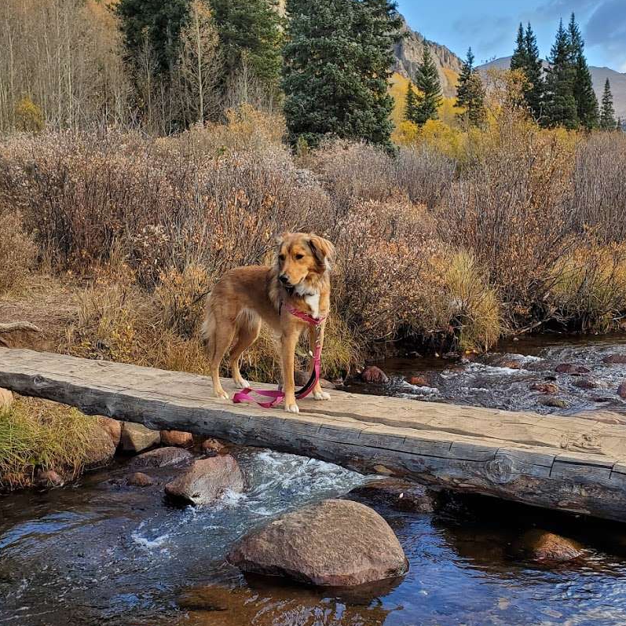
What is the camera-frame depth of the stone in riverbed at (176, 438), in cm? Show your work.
Edges: (160, 436), (193, 440)
Physical size parallel to the image plane: about 36.6 cm
Size in the image = sqrt((193 - 160)^2 + (440 - 436)^2) = 33 px
Focal length: about 700 px
Distance from the camera = focal length * physical size / size in the image = 700 * 36.6 / 33 = 776.4 cm
